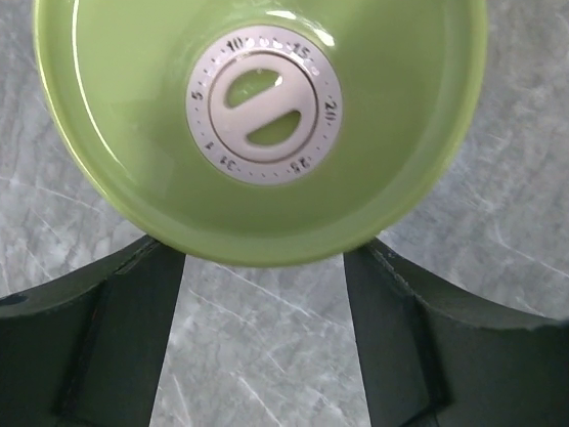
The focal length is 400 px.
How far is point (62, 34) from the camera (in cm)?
10.4
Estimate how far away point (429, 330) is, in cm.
6.6
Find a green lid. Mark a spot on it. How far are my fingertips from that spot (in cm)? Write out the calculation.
Where the fingertips would meet: pixel (264, 231), depth ≈ 14.9 cm
Green lid: pixel (262, 96), depth ≈ 10.8 cm
Forward = object depth - fingertip depth = 10.8 - 14.9 = -4.1 cm
Right of the fingertips ≈ 0.1 cm
Down from the fingertips ≈ -4.1 cm
Straight-line distance = √(forward² + right² + down²) = √((-4.1)² + 0.1² + (-4.1)²) = 5.8 cm
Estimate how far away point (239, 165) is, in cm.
11.5
